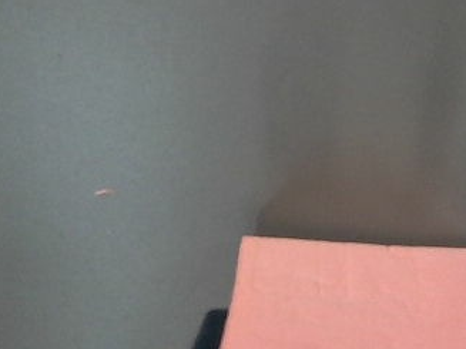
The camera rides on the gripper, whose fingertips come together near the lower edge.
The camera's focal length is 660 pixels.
1. whats the distance to the orange block from the gripper fingers
[m] A rough figure will do. Just the number.
0.04
